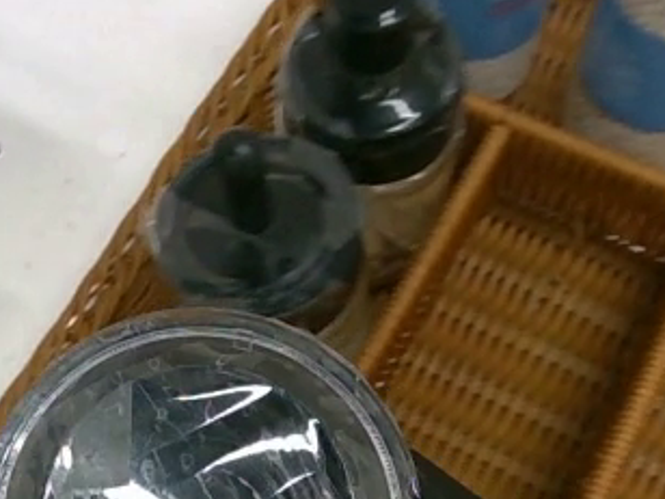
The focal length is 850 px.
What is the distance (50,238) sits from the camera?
0.386 metres

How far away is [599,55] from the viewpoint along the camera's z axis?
32.7 centimetres

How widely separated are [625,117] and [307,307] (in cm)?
16.3

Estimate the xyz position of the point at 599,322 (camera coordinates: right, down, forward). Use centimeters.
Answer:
(10.5, 3.0, 34.9)

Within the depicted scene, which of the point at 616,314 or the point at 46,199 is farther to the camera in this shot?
the point at 46,199

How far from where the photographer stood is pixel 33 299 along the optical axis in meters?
0.372

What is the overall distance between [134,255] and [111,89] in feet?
0.455

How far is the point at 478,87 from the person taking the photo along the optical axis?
0.377 metres

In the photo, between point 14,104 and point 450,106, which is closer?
point 450,106

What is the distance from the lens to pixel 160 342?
0.121 meters

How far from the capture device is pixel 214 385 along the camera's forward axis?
12.0 centimetres

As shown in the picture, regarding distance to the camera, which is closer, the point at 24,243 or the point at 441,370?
the point at 441,370

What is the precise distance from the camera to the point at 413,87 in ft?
0.872

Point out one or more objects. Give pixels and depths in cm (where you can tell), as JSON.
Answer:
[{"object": "black-capped bottle", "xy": [260, 243], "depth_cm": 24.4}, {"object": "tray", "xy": [663, 379]}]

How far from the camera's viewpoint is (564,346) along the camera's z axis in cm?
34.5

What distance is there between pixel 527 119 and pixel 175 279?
0.154 metres

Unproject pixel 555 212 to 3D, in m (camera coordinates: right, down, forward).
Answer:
(0.089, -0.014, 0.358)

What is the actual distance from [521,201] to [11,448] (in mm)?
283
